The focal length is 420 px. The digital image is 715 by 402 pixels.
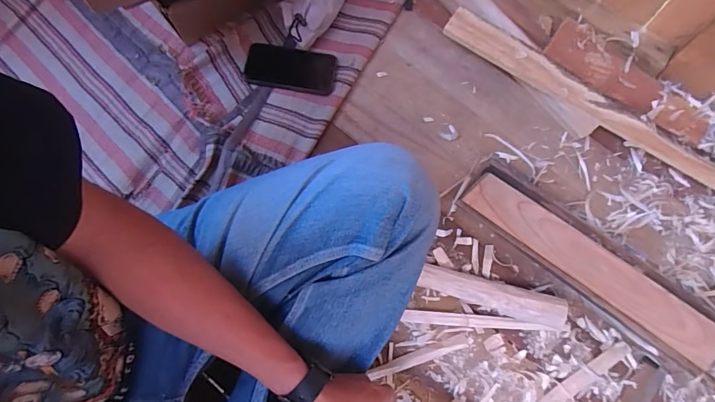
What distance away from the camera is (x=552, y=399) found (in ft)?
1.916

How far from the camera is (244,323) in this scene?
38.9cm

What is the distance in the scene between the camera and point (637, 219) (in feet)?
2.148

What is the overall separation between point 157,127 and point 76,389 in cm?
44.2

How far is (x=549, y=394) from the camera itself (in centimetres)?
58.6

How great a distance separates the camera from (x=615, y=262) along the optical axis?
1.943 feet

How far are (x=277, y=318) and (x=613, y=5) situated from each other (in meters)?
0.741

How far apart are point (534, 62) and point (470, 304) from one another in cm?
38.8

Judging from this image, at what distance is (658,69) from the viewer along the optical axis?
70.3 cm

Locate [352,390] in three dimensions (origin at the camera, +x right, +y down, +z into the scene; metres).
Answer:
(-0.005, 0.196, 0.435)

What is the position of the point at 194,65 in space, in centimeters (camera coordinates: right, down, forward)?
(-26.8, -22.3, 69.1)

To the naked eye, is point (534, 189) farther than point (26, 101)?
Yes

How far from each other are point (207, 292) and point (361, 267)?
144mm

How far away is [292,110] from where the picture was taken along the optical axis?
2.264 feet

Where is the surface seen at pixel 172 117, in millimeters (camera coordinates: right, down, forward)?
(-299, -136, 681)

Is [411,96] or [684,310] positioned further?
[411,96]

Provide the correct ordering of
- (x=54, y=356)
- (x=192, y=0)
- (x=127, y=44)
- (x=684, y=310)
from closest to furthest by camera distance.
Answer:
(x=54, y=356)
(x=684, y=310)
(x=192, y=0)
(x=127, y=44)

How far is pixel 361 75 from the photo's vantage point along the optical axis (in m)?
0.715

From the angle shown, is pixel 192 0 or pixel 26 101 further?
pixel 192 0

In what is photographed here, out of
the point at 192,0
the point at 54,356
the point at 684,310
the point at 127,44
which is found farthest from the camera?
the point at 127,44

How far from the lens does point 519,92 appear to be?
71.3 cm

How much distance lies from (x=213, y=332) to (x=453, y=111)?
1.680 ft

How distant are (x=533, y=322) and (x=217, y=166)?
522 millimetres
